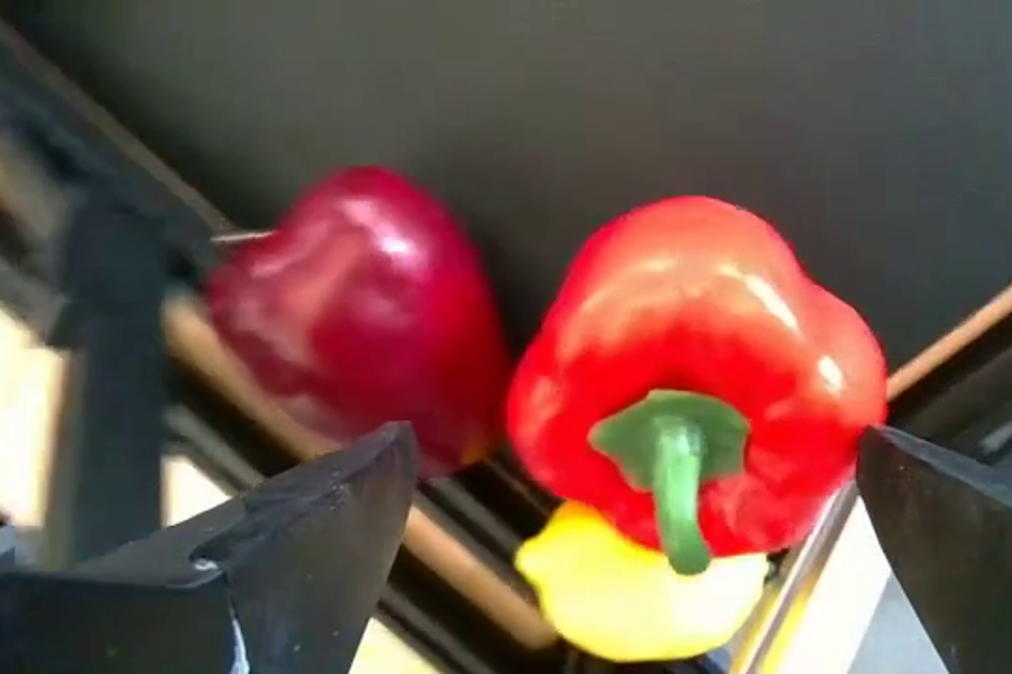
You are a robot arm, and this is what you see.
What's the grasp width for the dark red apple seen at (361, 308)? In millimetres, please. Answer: 76
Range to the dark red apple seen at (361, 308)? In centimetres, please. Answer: 13.4
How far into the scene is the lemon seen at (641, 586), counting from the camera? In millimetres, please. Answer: 156
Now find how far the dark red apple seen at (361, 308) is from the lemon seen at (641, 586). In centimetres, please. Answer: 9.8
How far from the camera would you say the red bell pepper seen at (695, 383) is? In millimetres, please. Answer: 106
